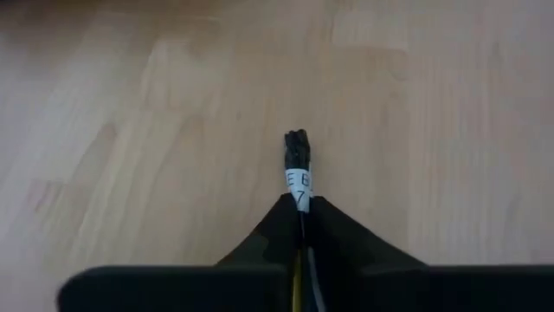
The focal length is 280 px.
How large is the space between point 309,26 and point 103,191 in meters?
0.108

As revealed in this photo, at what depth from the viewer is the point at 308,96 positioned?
0.367ft

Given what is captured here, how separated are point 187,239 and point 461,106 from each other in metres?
0.112

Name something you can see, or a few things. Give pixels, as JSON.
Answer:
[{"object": "white lettered label", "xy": [298, 179]}]

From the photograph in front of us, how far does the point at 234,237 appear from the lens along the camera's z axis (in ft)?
0.321

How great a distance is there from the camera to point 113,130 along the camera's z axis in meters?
0.114

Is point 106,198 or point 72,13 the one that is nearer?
point 106,198

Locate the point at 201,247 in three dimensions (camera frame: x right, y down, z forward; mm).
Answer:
(-27, 30, 96)

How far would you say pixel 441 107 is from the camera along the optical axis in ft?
0.348

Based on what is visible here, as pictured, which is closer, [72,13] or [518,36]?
[518,36]

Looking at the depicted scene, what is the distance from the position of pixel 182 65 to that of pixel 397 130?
0.306ft

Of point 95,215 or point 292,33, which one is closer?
point 95,215

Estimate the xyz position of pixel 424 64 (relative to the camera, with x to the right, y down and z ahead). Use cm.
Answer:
(5.9, -3.8, 11.3)

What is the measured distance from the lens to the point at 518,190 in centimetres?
9.4

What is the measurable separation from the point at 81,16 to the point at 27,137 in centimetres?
6.5

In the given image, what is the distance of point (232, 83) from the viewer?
0.383ft

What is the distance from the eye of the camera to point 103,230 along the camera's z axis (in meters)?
0.100

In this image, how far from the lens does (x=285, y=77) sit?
116 millimetres
